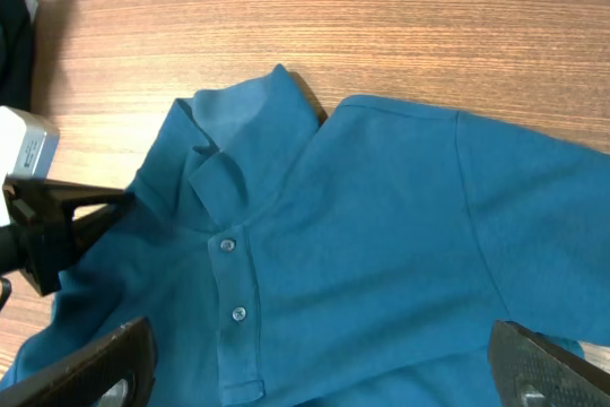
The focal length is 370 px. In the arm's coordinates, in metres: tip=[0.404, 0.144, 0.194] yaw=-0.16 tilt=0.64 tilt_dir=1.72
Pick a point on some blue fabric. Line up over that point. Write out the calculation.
Blue fabric: pixel (425, 222)
Going straight down, the gripper lands at: (385, 290)
Error right in the picture ≈ 0.032 m
Error up in the picture ≈ 0.053 m
Picture right, in the arm's axes = (cos(yaw), sin(yaw)) = (cos(-0.16), sin(-0.16)) = (0.987, -0.159)
Picture up, in the arm's axes = (-sin(yaw), cos(yaw)) = (0.159, 0.987)
Move = error right * picture right + error up * picture up = 0.032 * (0.987, -0.159) + 0.053 * (0.159, 0.987) = (0.040, 0.047) m
Target = tip + move = (0.404, 0.144) + (0.040, 0.047) = (0.444, 0.191) m
Distance to move = sqrt(0.040^2 + 0.047^2) = 0.062 m
Lined up already (within 0.02 m)? 0.062 >= 0.02, so no
